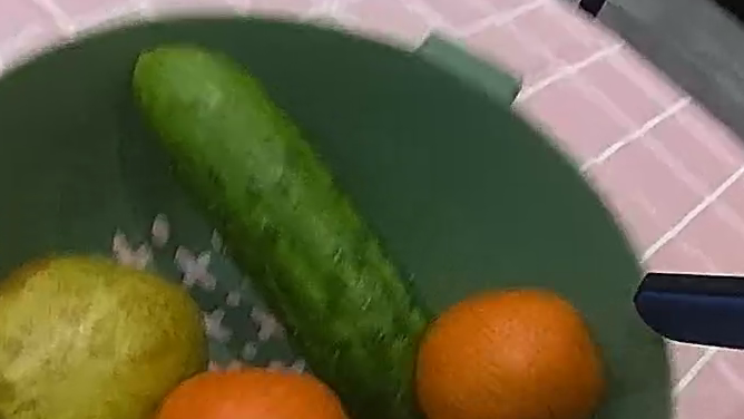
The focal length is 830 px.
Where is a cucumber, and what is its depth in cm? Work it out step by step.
Pixel: (348, 310)
Edges: (259, 291), (362, 219)
Span in the image = √((362 − 259)² + (291 − 219)²) = 126 px
True span ≈ 3.5 cm
Depth = focal length × true span / span in the image = 830 × 3.5 / 126 = 23.1 cm
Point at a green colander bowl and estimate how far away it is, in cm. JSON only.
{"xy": [50, 159], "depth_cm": 23.6}
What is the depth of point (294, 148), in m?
0.225
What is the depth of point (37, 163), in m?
0.232
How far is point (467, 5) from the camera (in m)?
0.403
